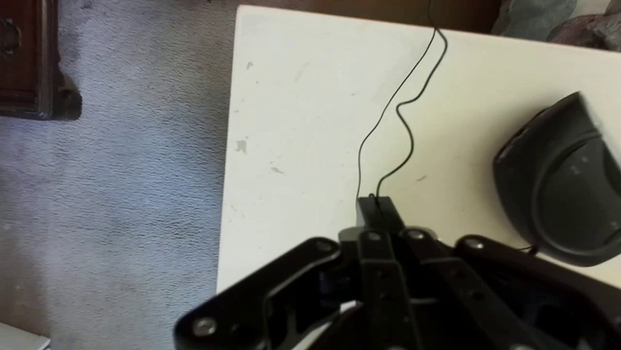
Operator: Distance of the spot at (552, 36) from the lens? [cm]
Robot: 65.0
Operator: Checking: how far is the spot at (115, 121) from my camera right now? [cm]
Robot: 96.5
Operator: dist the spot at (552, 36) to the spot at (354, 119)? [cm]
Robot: 56.6
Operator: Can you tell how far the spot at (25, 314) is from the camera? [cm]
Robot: 107.3
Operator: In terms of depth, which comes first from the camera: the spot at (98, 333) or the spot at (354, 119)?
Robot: spot at (354, 119)
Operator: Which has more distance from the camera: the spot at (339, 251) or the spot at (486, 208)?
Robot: spot at (486, 208)
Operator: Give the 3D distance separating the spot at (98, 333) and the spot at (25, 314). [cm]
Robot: 22.2
